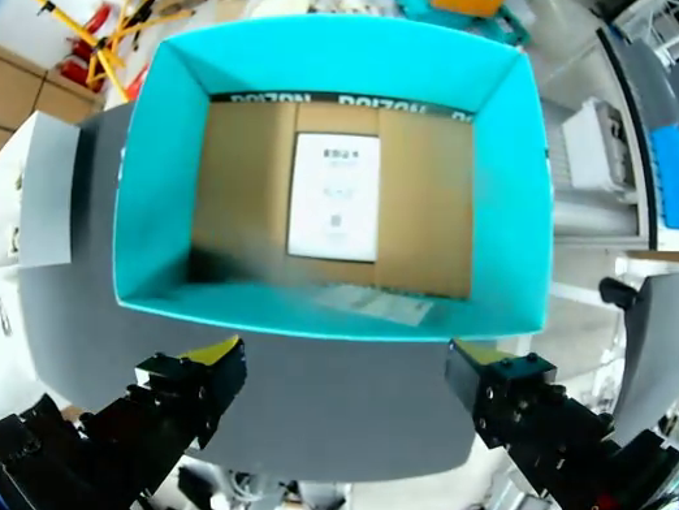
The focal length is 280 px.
The picture puts the white sheet at (333, 197) at a depth of 34.2 cm.
The picture puts the surface at (276, 316) at a depth of 22.2 cm.
The picture puts the surface at (562, 204) at a depth of 33.3 cm.
The picture puts the surface at (432, 27) at a depth of 18.2 cm.
